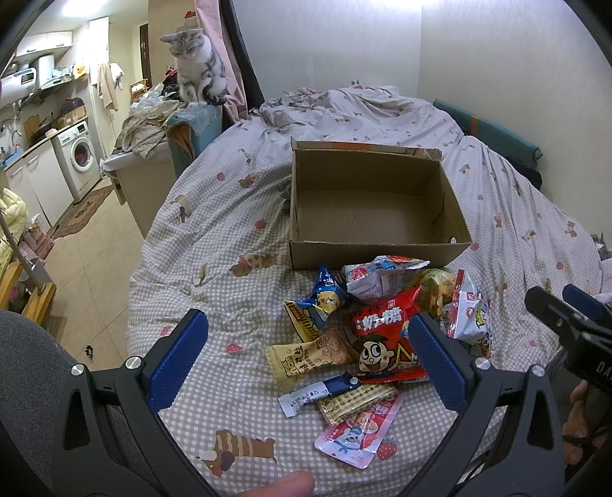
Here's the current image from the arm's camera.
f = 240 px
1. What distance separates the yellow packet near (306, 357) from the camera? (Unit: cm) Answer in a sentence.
The estimated depth of the yellow packet near (306, 357) from the camera is 23.6 centimetres.
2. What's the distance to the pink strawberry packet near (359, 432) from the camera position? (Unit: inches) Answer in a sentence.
Along the camera's viewing axis, the pink strawberry packet near (359, 432) is 7.1 inches out.
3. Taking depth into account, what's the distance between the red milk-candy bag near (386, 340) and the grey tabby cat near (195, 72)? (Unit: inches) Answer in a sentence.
The distance separating the red milk-candy bag near (386, 340) and the grey tabby cat near (195, 72) is roughly 33.3 inches.
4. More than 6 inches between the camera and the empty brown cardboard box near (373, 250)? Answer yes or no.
yes
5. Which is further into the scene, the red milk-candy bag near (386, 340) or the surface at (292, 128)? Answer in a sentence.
Of the red milk-candy bag near (386, 340) and the surface at (292, 128), the one farther from the camera is the surface at (292, 128).
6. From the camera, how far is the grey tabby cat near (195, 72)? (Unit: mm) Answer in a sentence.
The grey tabby cat near (195, 72) lies at roughly 539 millimetres from the camera.
